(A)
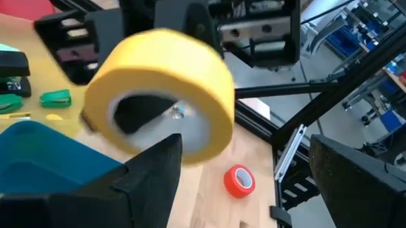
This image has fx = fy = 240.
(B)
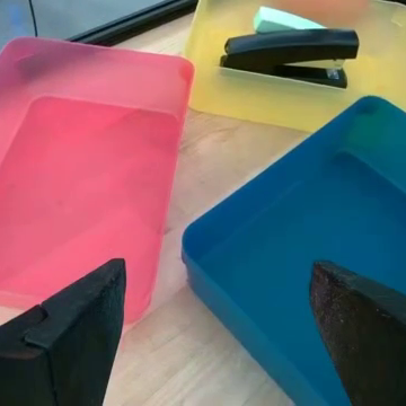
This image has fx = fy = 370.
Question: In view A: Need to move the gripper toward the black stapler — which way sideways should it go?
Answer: left

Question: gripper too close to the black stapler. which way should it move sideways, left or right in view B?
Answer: left

